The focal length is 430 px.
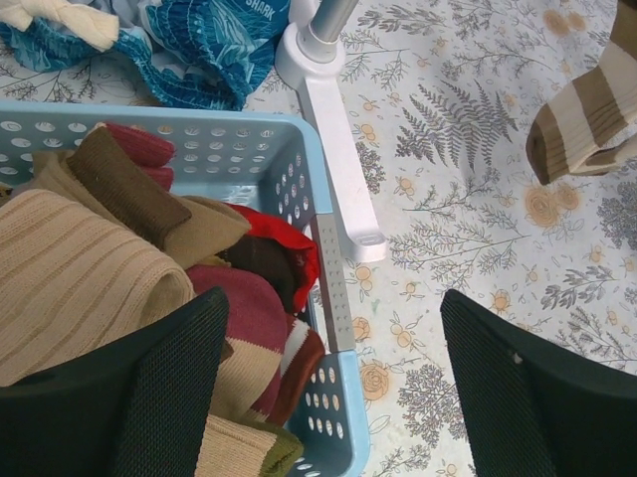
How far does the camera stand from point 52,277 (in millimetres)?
175

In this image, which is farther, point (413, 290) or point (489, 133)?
point (489, 133)

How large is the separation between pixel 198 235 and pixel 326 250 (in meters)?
0.070

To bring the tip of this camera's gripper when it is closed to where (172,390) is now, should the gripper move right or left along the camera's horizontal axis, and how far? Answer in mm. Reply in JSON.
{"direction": "left", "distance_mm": 40}

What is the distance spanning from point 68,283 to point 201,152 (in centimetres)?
12.9

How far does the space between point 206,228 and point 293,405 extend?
0.117 m

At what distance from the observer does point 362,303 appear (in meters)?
0.330

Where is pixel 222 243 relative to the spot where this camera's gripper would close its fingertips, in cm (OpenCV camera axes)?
(-5.6, -1.8, 7.7)

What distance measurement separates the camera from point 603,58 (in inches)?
11.08

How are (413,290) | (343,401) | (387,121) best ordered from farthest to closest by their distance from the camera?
(387,121)
(413,290)
(343,401)

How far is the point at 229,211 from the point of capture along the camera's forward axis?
236 millimetres

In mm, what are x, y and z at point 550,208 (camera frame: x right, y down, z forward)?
(236, -31, 419)

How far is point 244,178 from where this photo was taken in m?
0.319

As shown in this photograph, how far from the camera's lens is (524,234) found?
1.311 feet

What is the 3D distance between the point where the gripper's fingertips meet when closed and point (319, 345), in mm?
105

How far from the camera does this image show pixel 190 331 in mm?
114

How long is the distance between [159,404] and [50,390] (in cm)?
3.3

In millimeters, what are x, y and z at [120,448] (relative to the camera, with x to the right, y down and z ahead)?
(-36, 38, 78)

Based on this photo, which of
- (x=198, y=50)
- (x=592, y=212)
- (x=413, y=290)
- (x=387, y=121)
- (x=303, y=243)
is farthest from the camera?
(x=592, y=212)

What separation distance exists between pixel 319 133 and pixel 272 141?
74mm

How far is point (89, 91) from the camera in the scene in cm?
31.7

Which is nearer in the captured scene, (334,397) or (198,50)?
(334,397)

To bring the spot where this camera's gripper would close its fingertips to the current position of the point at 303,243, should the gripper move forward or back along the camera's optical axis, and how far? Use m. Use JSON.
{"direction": "forward", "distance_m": 0.100}

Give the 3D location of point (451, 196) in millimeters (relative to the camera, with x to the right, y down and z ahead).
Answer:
(122, -39, 386)

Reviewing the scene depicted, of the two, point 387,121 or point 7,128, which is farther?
point 387,121

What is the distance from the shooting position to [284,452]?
7.98 inches

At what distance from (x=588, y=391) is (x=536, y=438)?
20mm
